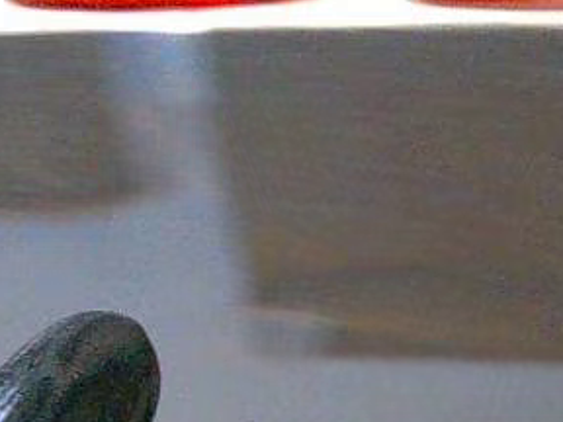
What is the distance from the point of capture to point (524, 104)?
1.107 feet

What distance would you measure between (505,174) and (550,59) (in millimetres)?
52

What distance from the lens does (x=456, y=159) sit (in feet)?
1.151

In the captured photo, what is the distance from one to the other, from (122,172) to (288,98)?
8.9 cm

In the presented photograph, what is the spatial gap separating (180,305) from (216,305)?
0.061 feet

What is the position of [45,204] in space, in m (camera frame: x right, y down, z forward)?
(-0.114, -0.002, 0.399)

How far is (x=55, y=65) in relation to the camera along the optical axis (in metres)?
0.372

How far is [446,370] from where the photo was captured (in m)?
0.393

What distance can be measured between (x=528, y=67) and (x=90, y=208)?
0.214m

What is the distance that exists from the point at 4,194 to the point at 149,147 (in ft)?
0.260

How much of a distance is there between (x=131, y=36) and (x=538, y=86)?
0.177 metres

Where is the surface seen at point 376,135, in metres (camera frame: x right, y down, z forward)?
(0.042, -0.033, 0.354)

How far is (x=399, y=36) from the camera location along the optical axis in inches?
13.45

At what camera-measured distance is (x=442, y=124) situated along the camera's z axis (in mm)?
347

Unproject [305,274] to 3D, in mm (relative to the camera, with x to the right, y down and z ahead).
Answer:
(12, 31, 387)

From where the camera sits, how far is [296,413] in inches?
16.54

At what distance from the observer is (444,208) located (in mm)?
360

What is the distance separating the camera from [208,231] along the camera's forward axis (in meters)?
0.389
